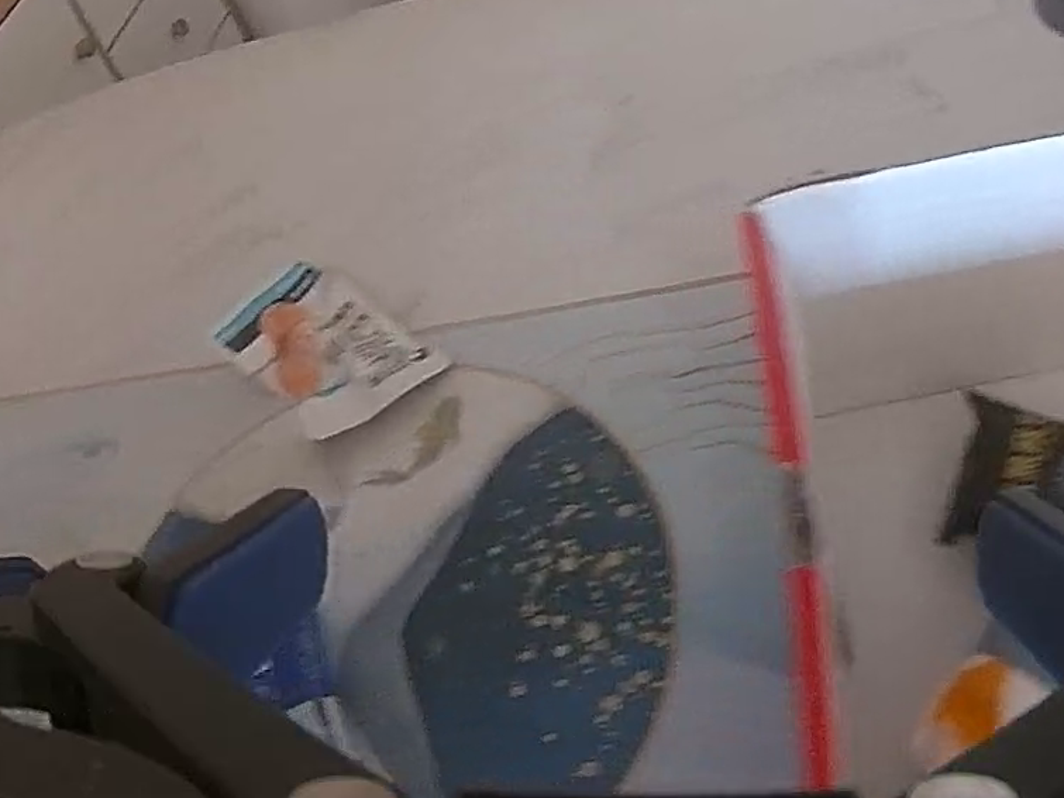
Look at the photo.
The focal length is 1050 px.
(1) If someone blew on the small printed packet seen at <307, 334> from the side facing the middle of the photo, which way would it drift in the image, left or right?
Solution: left
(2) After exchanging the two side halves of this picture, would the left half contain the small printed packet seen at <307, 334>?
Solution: no
